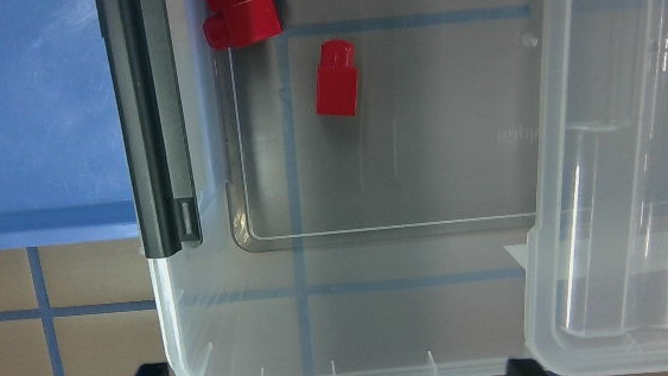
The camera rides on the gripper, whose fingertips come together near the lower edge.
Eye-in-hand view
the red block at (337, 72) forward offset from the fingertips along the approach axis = 27.2 centimeters
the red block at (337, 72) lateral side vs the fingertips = Right
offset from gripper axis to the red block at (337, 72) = Right: 2.0 centimeters, up: 10.5 centimeters
